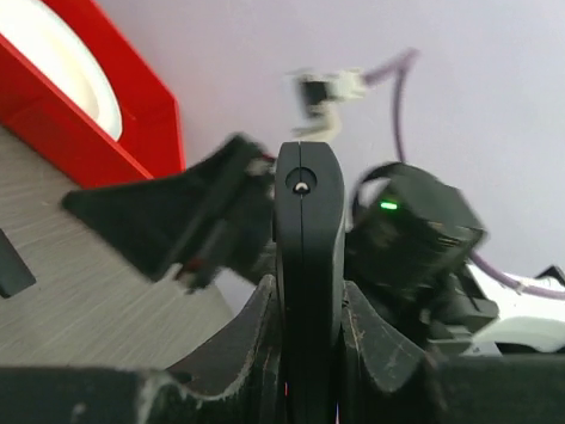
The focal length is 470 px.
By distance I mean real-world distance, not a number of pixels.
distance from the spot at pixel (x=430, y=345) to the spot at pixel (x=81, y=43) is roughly 0.594 m
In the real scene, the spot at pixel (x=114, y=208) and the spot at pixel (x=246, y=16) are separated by 0.577 m, point to point.
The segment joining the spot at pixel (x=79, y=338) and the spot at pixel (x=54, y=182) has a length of 0.183 m.
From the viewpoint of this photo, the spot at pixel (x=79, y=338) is 0.440 m away.
